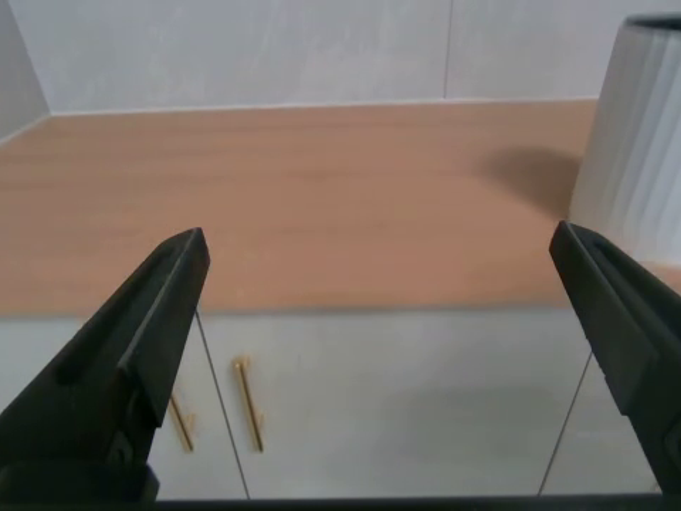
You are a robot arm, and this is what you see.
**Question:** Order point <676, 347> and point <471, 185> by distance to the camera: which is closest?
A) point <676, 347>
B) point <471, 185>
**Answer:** A

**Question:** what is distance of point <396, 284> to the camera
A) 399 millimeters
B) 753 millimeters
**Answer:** A

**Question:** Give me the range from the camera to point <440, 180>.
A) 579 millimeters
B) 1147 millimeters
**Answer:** A

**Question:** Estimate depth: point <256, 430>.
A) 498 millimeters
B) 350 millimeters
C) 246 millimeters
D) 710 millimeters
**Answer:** A

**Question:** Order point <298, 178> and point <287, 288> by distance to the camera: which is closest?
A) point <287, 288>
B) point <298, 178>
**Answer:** A

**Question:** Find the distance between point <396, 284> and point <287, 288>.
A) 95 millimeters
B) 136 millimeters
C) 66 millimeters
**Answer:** A

